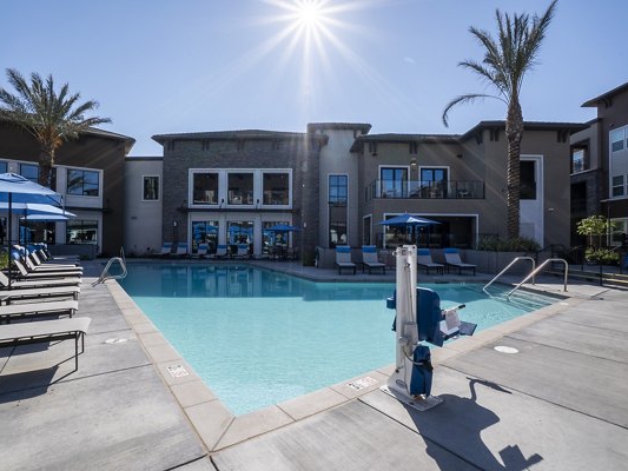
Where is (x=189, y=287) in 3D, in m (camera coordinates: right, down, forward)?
(-4.79, 2.01, 12.62)

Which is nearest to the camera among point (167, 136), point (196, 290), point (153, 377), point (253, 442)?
point (253, 442)

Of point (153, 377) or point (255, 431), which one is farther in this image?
point (153, 377)

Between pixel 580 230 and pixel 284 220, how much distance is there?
18201 millimetres

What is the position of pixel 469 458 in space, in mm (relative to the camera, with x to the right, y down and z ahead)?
(1083, 1557, 2327)

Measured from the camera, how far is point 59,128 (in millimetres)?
19071

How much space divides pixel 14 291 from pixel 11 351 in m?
2.55

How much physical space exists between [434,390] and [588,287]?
10.5 m

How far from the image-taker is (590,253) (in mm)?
15775

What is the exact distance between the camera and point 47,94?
18.3 metres

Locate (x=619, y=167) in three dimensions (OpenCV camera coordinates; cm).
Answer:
(1998, -444, 2200)

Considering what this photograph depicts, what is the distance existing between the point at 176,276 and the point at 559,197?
869 inches

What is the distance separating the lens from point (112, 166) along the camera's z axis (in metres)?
24.8

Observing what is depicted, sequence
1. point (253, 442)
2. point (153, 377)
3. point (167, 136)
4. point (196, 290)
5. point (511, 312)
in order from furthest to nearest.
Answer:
point (167, 136)
point (196, 290)
point (511, 312)
point (153, 377)
point (253, 442)

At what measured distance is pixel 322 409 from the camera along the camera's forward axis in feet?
9.81

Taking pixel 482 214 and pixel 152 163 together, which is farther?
pixel 152 163

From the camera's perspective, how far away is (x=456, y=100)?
16.7 meters

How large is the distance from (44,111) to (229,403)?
71.7 feet

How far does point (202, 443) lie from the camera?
97.1 inches

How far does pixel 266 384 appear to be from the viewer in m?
4.59

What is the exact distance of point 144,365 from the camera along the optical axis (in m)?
3.93

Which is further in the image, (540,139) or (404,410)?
(540,139)

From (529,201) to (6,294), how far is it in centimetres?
2342
